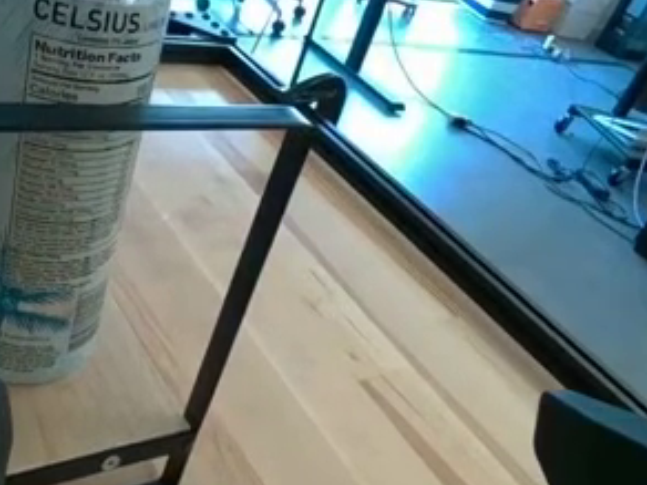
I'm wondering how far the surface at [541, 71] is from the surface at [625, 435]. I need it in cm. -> 476.0
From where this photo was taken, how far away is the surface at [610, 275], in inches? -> 107.2
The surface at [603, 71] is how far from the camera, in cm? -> 501.1
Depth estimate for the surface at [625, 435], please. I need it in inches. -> 3.7
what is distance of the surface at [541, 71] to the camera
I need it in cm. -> 457.2
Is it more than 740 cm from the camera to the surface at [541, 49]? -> Nope
